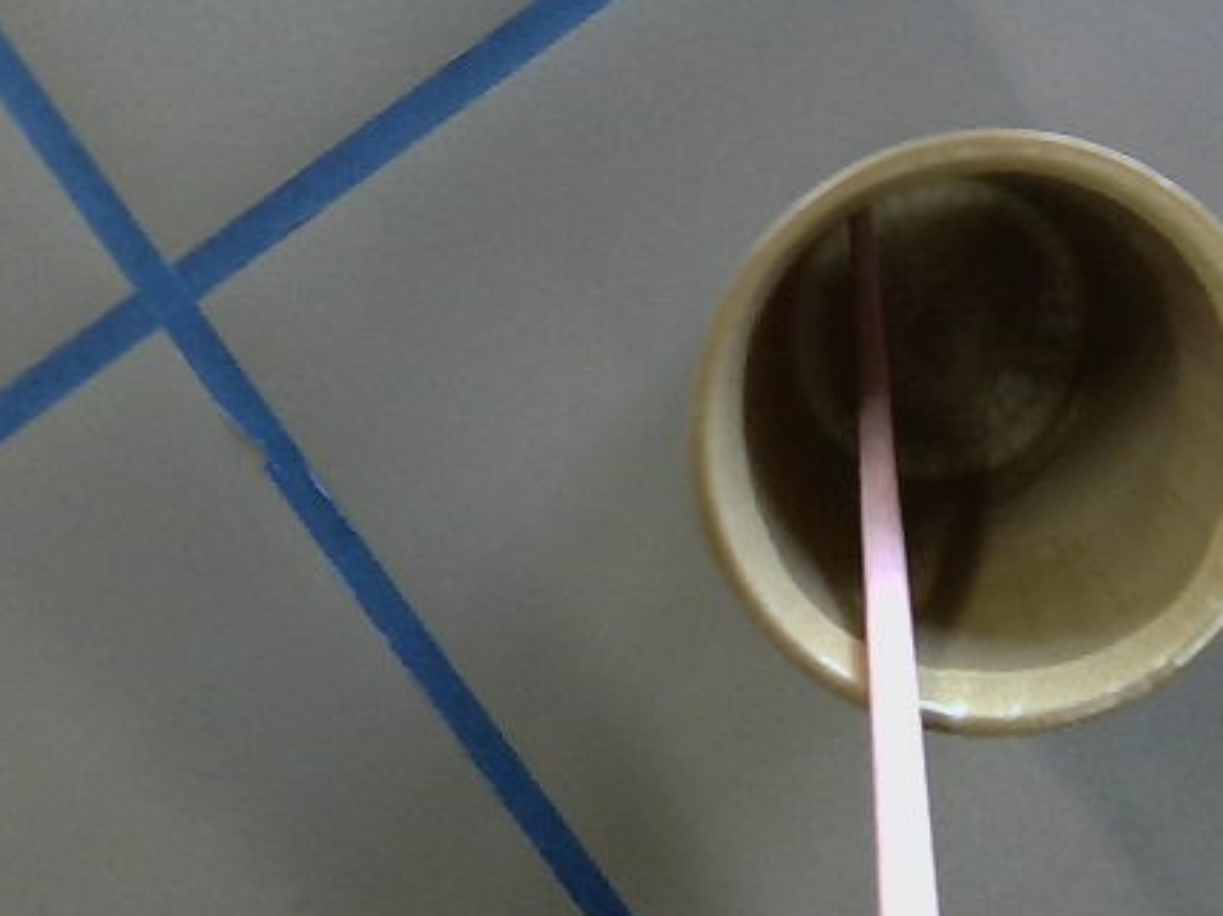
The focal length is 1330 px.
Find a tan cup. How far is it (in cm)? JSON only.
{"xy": [1089, 346], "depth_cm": 28.0}
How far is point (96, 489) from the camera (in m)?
0.319
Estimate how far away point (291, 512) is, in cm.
31.8
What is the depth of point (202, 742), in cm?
32.5
